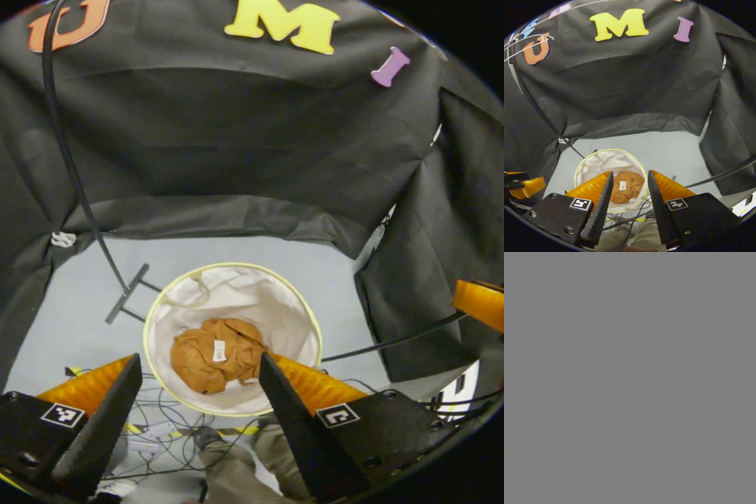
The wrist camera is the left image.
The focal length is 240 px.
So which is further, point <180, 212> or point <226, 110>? Point <180, 212>
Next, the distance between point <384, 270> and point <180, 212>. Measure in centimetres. 103.2 cm
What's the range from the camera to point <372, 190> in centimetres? 76.6 cm
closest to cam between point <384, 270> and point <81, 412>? Point <81, 412>
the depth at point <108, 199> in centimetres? 92.1 cm
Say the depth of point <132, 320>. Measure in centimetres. 100.1 cm
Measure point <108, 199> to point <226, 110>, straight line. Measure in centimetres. 69.2 cm
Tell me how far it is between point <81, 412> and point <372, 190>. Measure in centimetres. 93.3 cm
